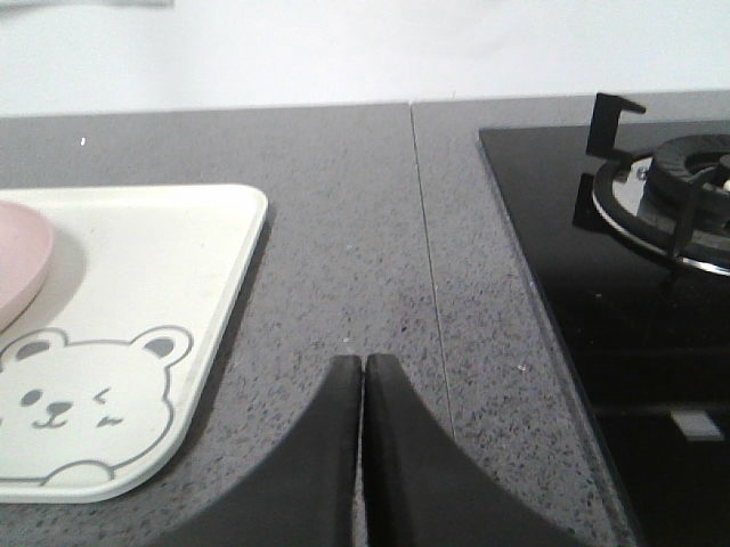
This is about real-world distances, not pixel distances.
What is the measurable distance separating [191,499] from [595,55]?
1.909 feet

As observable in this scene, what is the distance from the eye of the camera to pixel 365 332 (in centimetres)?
30.8

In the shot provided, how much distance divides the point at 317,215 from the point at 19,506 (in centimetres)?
25.7

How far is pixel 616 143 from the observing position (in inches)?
19.00

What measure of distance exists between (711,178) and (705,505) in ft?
0.742

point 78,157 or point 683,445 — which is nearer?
point 683,445

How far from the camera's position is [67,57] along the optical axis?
612 mm

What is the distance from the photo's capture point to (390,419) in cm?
8.8

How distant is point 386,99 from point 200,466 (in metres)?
0.481

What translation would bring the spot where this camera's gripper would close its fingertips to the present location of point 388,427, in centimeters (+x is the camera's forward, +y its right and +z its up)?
(-3.4, 0.3, 0.4)

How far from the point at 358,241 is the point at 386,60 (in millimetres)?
298

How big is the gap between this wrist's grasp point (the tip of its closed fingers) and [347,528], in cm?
5.9

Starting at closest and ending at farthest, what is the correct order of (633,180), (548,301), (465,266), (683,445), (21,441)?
(683,445)
(21,441)
(548,301)
(465,266)
(633,180)

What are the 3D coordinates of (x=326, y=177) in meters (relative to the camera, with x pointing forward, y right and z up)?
(0.484, -0.034, 0.068)

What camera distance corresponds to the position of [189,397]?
0.854ft

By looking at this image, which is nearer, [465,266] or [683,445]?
[683,445]

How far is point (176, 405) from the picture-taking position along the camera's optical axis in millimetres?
270

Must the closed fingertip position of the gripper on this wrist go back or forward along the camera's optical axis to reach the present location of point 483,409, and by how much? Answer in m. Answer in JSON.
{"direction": "forward", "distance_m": 0.136}

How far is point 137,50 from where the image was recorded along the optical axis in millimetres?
606

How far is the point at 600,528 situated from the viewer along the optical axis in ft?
0.679

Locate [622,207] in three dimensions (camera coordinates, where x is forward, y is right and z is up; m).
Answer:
(0.383, 0.173, 0.032)

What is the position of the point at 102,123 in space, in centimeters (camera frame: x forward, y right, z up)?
(62.7, -29.3, 14.7)

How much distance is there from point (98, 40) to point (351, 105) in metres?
0.277

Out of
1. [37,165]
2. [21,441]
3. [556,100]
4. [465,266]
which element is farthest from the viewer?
[556,100]

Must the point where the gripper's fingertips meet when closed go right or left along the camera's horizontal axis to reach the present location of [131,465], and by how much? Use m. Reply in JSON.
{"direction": "left", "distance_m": 0.100}

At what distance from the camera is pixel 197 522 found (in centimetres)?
6.1

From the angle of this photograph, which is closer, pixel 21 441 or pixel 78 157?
pixel 21 441
